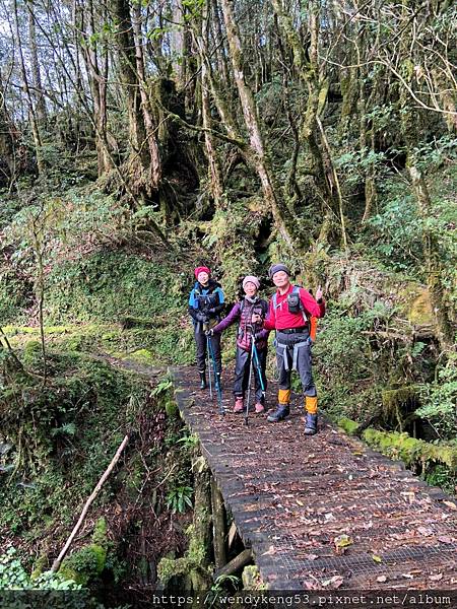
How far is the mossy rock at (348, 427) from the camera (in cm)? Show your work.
Opposite edges: (337, 422), (356, 430)
Real span ≈ 32.3 cm
Span in the image = √((356 - 337)² + (430 - 422)²) = 21 px
Focal length ≈ 480 px
Depth = focal length · real span / span in the image = 480 · 32.3 / 21 = 738.3 cm
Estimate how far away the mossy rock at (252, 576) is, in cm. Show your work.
Opposite edges: (242, 585), (266, 585)
Real span ≈ 23.1 cm
Span in the image = 266 - 242 = 24 px
Depth = focal length · real span / span in the image = 480 · 23.1 / 24 = 462.0 cm
